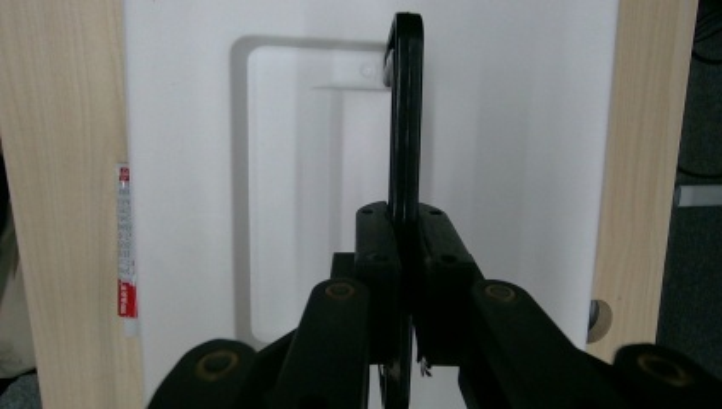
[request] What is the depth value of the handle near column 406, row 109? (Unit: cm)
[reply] 8.9 cm
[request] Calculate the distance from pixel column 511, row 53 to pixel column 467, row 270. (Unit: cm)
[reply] 12.6 cm
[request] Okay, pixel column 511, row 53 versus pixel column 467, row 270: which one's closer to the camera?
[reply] pixel column 467, row 270
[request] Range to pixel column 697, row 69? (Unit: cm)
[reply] 111.4 cm
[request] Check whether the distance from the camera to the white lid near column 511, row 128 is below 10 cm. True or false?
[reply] false
